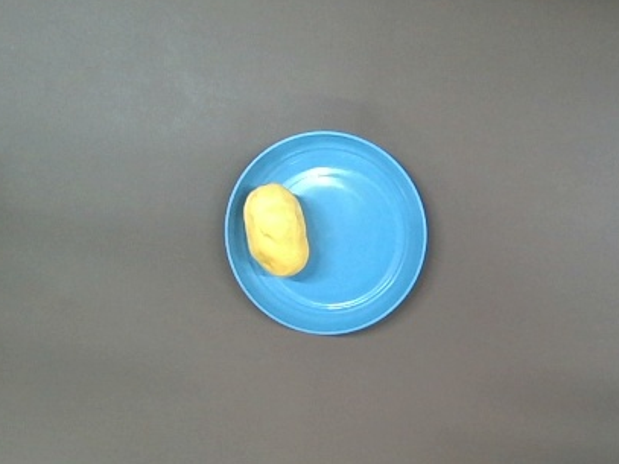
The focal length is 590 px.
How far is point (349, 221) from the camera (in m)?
0.59
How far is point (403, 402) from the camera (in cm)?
62.8
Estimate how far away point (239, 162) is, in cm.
59.3
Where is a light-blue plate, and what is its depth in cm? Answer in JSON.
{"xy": [356, 193], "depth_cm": 58.9}
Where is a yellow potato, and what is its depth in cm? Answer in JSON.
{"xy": [276, 230], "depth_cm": 54.8}
